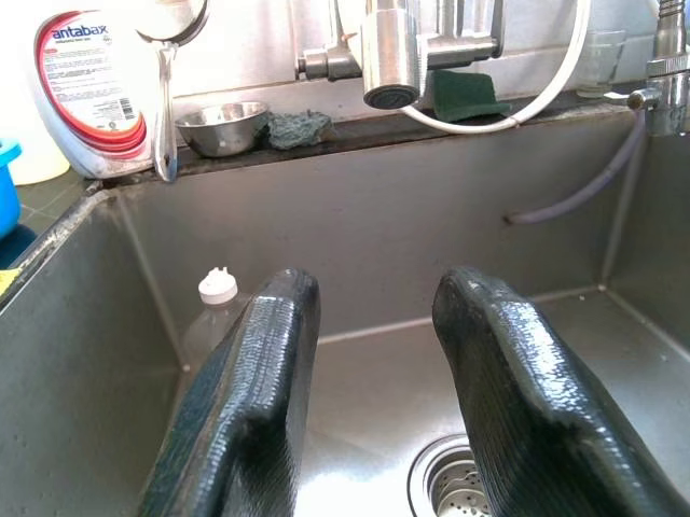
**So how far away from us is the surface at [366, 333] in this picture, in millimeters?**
508mm

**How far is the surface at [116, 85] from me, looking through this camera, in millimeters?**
345mm

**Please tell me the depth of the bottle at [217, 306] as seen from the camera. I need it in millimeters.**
337mm

